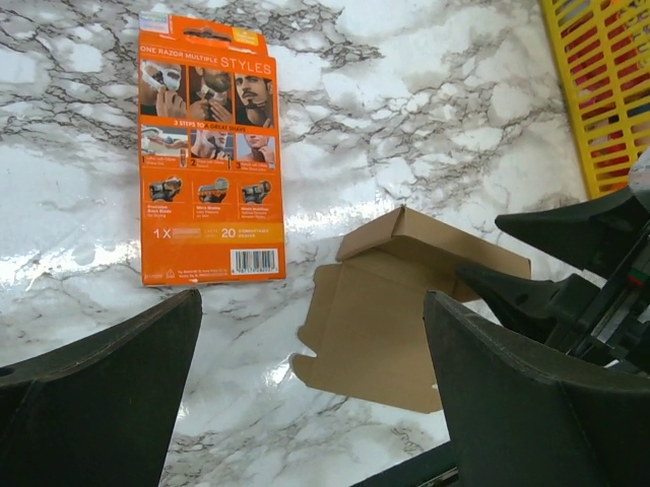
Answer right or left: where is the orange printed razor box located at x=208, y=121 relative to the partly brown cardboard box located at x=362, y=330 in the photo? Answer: left
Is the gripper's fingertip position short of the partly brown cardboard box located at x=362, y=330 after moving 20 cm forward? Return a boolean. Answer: False
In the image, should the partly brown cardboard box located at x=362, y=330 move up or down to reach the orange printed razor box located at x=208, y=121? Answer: up
